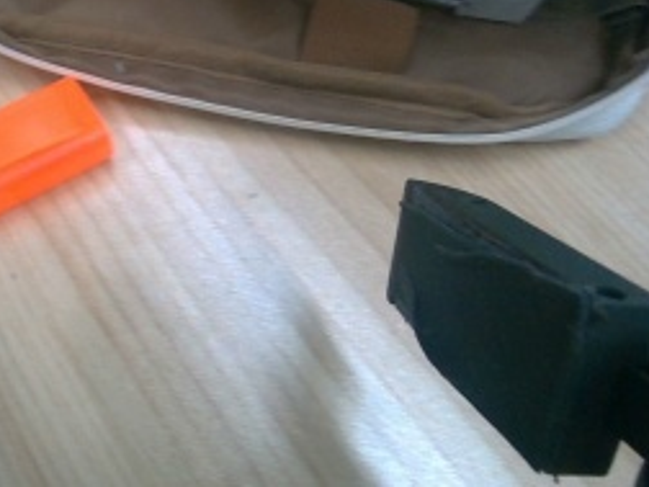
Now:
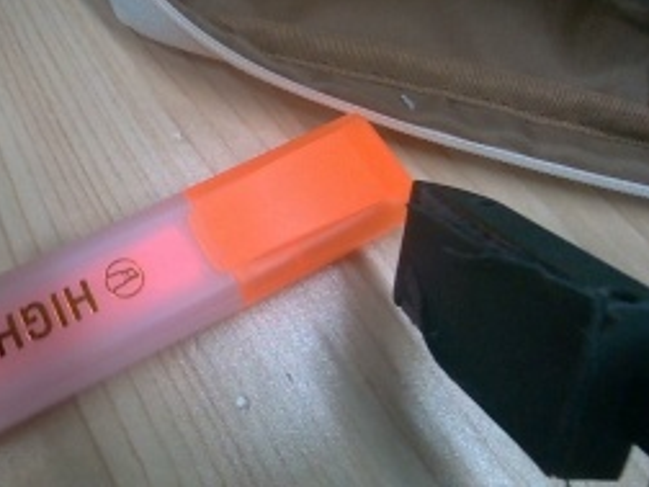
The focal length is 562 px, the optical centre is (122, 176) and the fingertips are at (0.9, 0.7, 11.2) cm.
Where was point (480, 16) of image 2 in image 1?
[186, 1]
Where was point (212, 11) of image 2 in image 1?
out of view
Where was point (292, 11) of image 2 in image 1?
[46, 6]
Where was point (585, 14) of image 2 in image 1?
out of view
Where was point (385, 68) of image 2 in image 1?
[107, 43]
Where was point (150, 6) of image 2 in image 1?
out of view
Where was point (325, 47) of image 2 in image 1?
[62, 30]
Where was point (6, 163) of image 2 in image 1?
out of view
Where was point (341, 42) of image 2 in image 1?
[75, 26]
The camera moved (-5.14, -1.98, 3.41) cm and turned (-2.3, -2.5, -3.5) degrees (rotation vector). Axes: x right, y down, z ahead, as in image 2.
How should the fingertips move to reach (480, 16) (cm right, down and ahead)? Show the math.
Match in image 1: (186, 1)
Lens distortion: small
Without the rotation = (186, 1) rotated by (2.3, 2.5, 3.5) degrees = (224, -20)
Shift in x = 224 - 480 = -256 px
Pixels from centre = 224 - 122 = 102 px
Depth = (focal length × move right - pixels from centre × move ahead) / shift = (562 × (-5.14) - 102 × 3.41) / (-256) = (-2888.68 - 347.82) / (-256) = -3236.5 / (-256) = 12.6 cm
Right of the camera = (x - centre x) × depth / focal length = (480 - 122) × 12.6 / 562 = 8.0 cm
Down from the camera = (y - centre y) × depth / focal length = (16 - 176) × 12.6 / 562 = -3.6 cm
Offset = (right, down, depth) - fingertips = (8.0, -3.6, 12.6) - (0.9, 0.7, 11.2) = (7.1, -4.3, 1.4) cm
Between the fingers? no
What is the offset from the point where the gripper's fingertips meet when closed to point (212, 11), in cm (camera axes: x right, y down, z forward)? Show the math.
Match in image 1: out of view, so can't triangulate
Depth by eye ≈ 12.9 cm
Right of the camera = (x - centre x) × depth / focal length = (212 - 122) × 12.9 / 562 = 2.1 cm
Down from the camera = (y - centre y) × depth / focal length = (11 - 176) × 12.9 / 562 = -3.8 cm
Offset = (right, down, depth) - fingertips = (2.1, -3.8, 12.9) - (0.9, 0.7, 11.2) = (1.2, -4.5, 1.7) cm
Between the fingers? no
